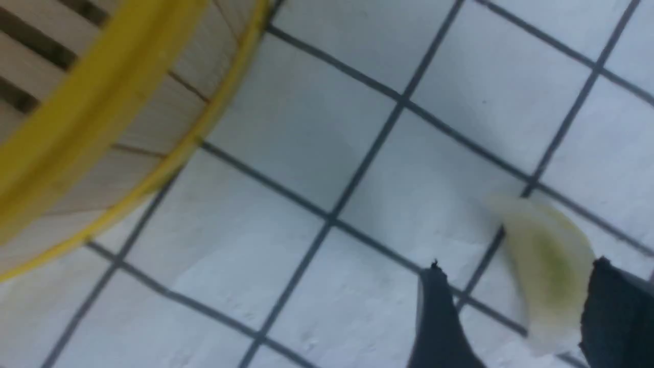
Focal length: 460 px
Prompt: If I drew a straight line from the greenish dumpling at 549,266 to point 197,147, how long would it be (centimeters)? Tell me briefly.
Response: I'd say 12.0 cm.

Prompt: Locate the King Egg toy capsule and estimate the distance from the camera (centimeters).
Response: No King Egg toy capsule in view, so I can't say.

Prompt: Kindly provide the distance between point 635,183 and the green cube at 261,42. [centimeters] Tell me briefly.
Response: I can't tell, because I don't see any green cube.

